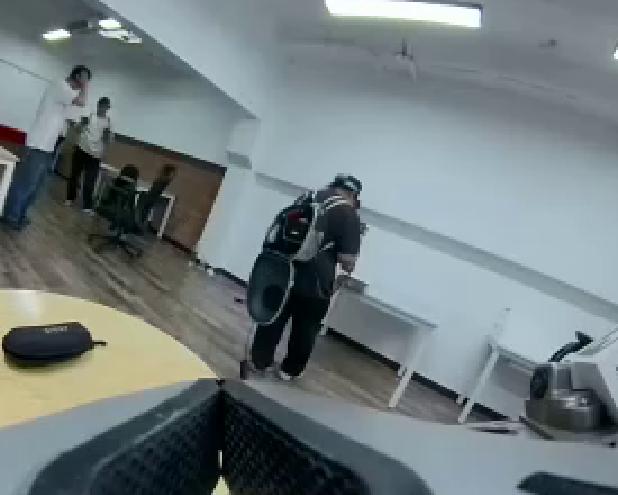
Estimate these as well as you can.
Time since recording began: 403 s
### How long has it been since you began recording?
403 seconds

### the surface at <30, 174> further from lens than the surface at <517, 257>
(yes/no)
no

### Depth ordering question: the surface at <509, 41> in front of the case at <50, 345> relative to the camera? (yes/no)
no

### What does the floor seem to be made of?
Wood or wood-look planks

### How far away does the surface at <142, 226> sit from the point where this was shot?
11 ft

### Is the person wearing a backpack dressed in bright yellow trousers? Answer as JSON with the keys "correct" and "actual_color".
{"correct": false, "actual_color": "black"}

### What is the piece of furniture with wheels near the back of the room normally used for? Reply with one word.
Sitting

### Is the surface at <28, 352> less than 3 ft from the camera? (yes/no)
yes

